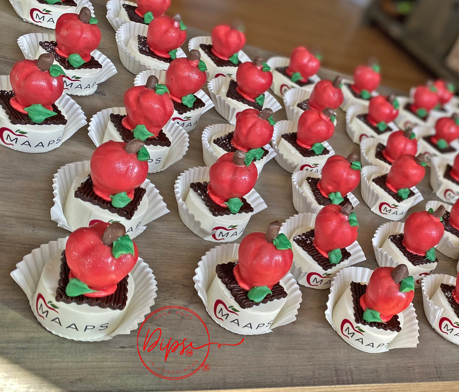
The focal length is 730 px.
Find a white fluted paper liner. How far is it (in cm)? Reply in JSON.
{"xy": [55, 249], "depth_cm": 39.0}
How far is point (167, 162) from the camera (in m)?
0.50
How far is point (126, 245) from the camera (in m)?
0.35
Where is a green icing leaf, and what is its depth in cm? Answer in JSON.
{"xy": [77, 288], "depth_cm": 36.1}
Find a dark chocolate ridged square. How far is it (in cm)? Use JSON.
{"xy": [91, 301], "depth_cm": 36.7}
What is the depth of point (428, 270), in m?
0.49
